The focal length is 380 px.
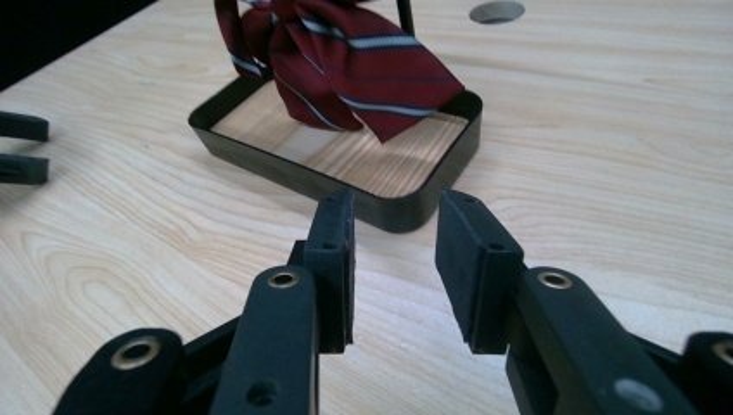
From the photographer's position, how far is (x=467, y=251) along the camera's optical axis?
0.266 feet

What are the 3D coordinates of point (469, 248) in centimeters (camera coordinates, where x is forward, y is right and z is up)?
(8.0, 2.2, -0.9)

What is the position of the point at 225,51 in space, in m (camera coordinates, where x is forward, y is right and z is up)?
(0.420, -0.157, 0.175)

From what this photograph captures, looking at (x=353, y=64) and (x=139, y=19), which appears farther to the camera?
(x=139, y=19)

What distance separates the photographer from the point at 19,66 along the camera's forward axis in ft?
2.759

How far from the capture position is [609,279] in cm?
16.9

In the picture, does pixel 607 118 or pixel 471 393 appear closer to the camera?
pixel 471 393

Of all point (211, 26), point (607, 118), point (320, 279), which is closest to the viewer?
point (320, 279)

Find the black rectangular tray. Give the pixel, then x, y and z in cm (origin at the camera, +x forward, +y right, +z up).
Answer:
(284,159), at (22.2, -4.8, 2.8)

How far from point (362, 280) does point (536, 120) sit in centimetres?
15.7

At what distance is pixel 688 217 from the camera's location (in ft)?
0.593

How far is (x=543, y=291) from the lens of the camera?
6.6 cm

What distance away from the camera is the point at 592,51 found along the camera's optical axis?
281mm

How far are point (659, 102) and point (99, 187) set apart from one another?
405mm

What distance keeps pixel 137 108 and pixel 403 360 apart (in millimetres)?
363

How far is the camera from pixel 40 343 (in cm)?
21.0

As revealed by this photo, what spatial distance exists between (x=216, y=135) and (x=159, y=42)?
32.3 cm

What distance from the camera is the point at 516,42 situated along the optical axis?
1.016ft
